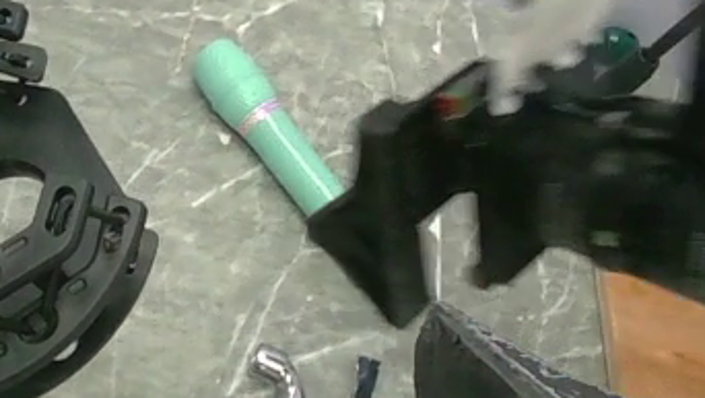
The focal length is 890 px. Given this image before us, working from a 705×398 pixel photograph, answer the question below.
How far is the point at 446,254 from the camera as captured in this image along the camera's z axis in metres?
0.695

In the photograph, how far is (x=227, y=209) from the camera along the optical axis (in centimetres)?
62.3

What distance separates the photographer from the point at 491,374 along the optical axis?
0.375 feet

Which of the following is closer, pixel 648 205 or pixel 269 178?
pixel 648 205

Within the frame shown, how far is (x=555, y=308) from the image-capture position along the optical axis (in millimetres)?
718

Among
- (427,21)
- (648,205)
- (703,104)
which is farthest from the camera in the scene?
(427,21)

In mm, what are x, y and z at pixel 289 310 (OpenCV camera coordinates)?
(-44, 75, 602)

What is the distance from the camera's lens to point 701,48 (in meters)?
0.277

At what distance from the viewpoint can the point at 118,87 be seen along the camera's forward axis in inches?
24.93

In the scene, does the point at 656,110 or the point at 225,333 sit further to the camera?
the point at 225,333

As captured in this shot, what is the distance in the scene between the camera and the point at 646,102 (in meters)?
0.339

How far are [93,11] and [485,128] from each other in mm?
418

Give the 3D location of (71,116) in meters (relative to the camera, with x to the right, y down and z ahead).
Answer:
(-0.080, -0.023, 0.243)

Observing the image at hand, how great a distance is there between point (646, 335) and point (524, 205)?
0.417 meters

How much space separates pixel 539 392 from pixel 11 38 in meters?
0.170

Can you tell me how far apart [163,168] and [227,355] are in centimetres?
14.3

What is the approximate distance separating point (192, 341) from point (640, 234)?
0.314m

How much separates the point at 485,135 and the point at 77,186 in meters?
0.175

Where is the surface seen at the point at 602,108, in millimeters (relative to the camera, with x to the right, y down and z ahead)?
(89, -33, 344)

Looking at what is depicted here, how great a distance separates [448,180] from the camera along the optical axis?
14.33 inches

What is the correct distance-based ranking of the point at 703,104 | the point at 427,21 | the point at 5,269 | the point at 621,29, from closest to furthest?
the point at 5,269 < the point at 703,104 < the point at 427,21 < the point at 621,29

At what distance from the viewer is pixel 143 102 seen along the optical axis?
638 millimetres

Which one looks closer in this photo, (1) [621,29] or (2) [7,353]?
(2) [7,353]
